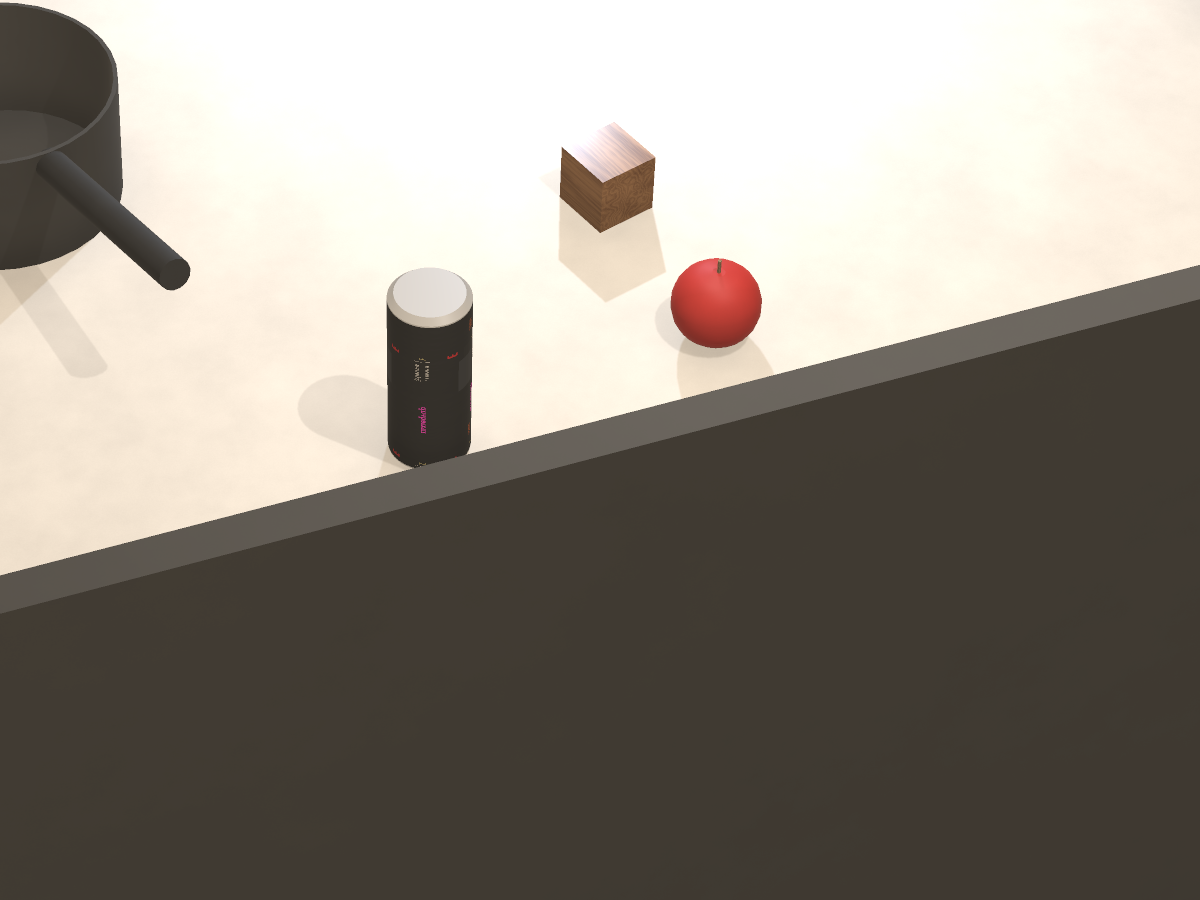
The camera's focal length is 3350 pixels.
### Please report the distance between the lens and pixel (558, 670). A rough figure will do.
1.5 m

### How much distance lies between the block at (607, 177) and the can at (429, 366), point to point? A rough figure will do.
0.3 m

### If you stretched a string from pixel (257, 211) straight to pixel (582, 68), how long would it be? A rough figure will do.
0.3 m

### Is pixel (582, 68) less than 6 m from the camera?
yes

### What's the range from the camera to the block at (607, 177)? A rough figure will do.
2.3 m

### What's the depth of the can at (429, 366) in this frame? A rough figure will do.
2.1 m

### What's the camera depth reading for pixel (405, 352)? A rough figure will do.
2.1 m

